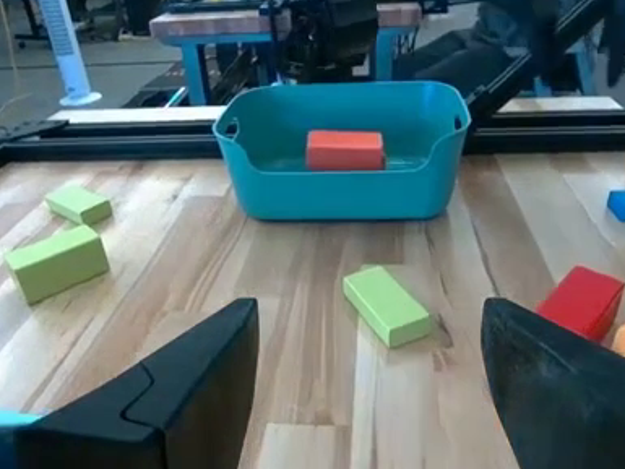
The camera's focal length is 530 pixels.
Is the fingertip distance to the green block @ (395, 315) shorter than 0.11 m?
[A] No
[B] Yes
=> A
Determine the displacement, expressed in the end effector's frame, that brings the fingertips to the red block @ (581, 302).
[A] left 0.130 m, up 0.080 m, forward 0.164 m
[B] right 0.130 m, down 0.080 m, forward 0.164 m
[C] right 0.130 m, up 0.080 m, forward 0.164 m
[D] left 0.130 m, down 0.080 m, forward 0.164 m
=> B
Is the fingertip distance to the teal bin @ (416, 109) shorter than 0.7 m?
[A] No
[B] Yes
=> B
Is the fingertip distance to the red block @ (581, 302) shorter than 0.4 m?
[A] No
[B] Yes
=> B
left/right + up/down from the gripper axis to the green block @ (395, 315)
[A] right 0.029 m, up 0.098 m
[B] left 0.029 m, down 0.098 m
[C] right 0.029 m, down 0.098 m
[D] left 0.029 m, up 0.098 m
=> C
